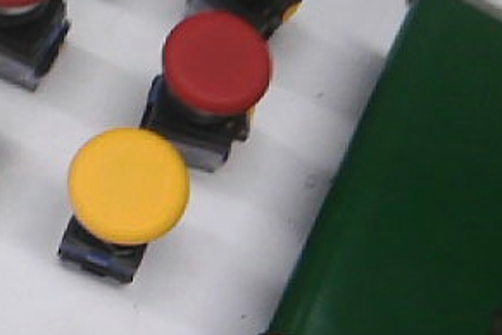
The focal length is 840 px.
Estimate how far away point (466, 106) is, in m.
0.308
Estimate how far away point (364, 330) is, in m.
0.271
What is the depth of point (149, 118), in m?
0.331
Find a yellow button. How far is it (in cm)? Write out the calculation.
Position in the image: (128, 176)
Endpoints: (68, 186), (188, 186)
Size in pixels = 188 - 68 = 120 px
Physical size ≈ 3.7 cm
Distance from the camera = focal length × physical size / size in pixels = 840 × 3.7 / 120 = 25.9 cm
